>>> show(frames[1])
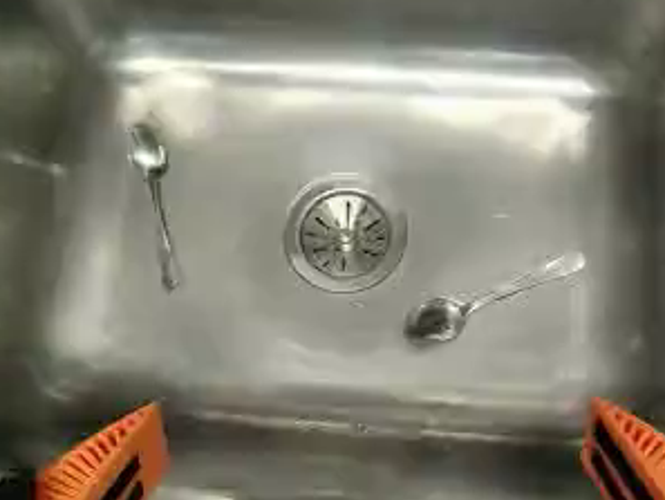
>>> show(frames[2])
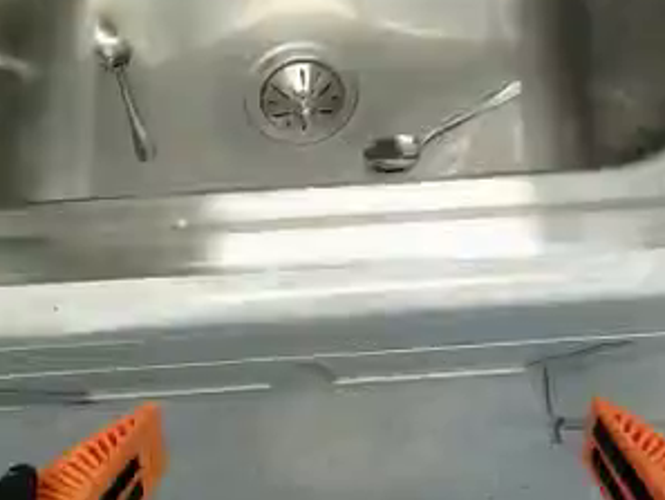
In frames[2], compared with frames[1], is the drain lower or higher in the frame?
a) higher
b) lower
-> a)
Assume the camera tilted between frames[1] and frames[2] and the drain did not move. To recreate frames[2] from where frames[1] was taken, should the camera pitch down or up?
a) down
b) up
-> a)
